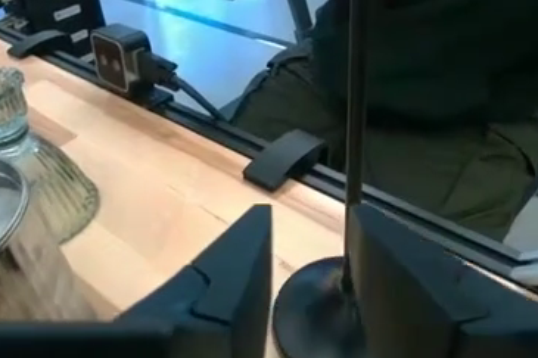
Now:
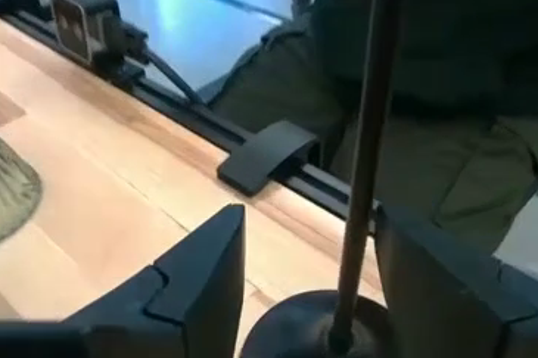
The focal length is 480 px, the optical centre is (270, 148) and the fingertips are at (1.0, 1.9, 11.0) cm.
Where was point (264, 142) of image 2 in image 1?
[280, 148]
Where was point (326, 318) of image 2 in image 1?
[337, 273]
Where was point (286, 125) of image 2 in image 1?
[298, 134]
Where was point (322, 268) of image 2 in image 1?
[333, 242]
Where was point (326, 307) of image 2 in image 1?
[339, 269]
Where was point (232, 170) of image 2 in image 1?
[255, 171]
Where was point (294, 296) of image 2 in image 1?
[311, 263]
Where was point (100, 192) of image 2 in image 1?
[147, 195]
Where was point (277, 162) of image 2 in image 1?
[292, 163]
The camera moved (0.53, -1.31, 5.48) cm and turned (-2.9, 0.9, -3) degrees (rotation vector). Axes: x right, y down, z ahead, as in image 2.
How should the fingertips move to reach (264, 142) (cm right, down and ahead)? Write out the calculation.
Match in image 1: (280, 148)
Lens distortion: small
Corrected for the turn = (280, 148) rotated by (2.9, -0.9, 3) degrees = (273, 124)
Parallax in y = 124 - 142 = -18 px
Pixels from centre = 124 - 148 = -24 px
Depth = (focal length * move down - pixels from centre * move ahead) / parallax = (480 * (-1.31) - (-24) * 5.48) / (-18) = (-628.8 - (-131.52)) / (-18) = -497.28 / (-18) = 27.6 cm
Right of the camera = (x - centre x) * depth / focal length = (264 - 270) * 27.6 / 480 = -0.3 cm
Down from the camera = (y - centre y) * depth / focal length = (142 - 148) * 27.6 / 480 = -0.3 cm
Offset = (right, down, depth) - fingertips = (-0.3, -0.3, 27.6) - (1.0, 1.9, 11.0) = (-1.3, -2.2, 16.6) cm
Between the fingers? no
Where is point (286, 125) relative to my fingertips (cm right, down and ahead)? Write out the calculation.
Match in image 1: (298, 134)
Lens distortion: small, but the parallax is too slight for a reliable depth
Depth: about 28.0 cm
Right of the camera = (x - centre x) * depth / focal length = (286 - 270) * 28.0 / 480 = 0.9 cm
Down from the camera = (y - centre y) * depth / focal length = (125 - 148) * 28.0 / 480 = -1.3 cm
Offset = (right, down, depth) - fingertips = (0.9, -1.3, 28.0) - (1.0, 1.9, 11.0) = (-0.1, -3.2, 17.0) cm
Between the fingers? no
